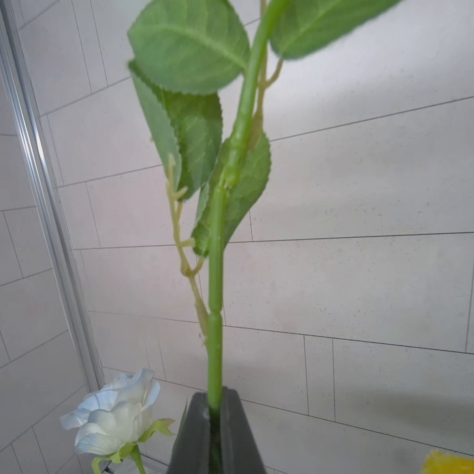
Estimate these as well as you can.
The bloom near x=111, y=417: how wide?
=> roughly 0.047 m
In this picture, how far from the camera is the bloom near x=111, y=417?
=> roughly 0.201 m
